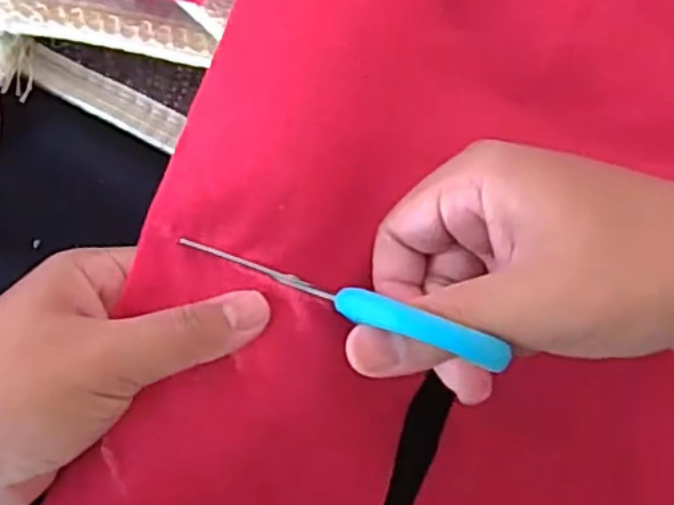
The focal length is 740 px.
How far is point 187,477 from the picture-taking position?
0.277 meters

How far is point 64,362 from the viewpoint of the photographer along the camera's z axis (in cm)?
22.3

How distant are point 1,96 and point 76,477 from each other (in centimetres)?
16.8

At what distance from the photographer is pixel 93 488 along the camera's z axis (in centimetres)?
26.2

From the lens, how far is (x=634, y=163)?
34.0 cm

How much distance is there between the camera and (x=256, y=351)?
0.890ft

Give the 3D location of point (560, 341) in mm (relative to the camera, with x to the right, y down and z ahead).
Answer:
(63, 25, 237)

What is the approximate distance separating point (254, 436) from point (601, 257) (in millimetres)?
136

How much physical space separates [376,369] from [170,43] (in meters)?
0.168

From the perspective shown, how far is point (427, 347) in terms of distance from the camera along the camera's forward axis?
0.241 metres

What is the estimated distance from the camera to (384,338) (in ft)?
0.789

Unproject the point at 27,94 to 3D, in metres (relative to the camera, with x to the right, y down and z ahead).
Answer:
(-0.141, -0.072, 0.312)

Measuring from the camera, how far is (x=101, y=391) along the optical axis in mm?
233

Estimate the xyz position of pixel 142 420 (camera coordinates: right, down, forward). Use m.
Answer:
(-0.072, 0.061, 0.263)

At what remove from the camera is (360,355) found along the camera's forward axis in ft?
0.785
